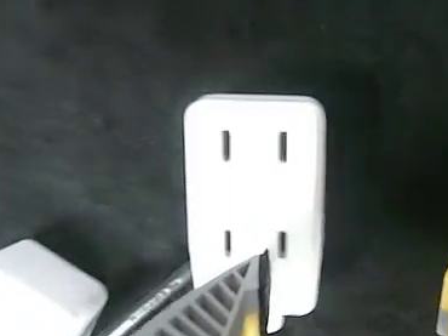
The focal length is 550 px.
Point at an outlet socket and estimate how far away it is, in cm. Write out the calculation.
Pixel: (254, 194)
Opposite edges: (187, 214), (323, 214)
Size in pixels = 323 - 187 = 136 px
Actual size ≈ 3.3 cm
Distance = focal length * actual size / size in pixels = 550 * 3.3 / 136 = 13.3 cm
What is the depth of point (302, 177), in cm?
12.7
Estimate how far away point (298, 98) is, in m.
0.126
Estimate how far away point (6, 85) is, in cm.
15.2
